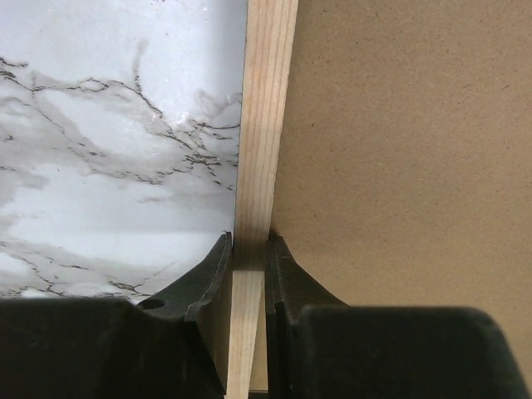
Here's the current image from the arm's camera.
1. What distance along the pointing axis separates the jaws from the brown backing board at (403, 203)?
1.5 centimeters.
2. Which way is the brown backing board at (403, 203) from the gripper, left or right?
Right.
